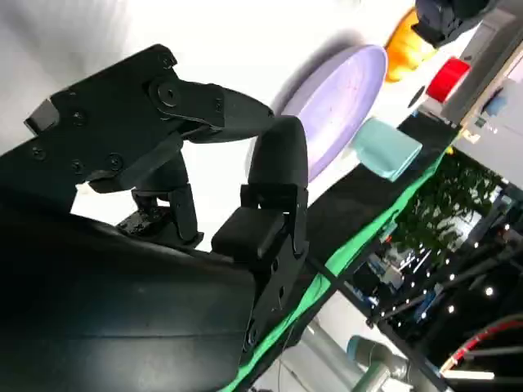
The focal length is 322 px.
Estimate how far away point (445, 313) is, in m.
4.864
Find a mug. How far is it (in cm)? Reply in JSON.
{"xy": [388, 147], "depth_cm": 52.5}
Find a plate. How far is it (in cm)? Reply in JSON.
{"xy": [343, 91], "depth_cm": 37.7}
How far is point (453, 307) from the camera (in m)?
4.835
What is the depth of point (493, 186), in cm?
380.3
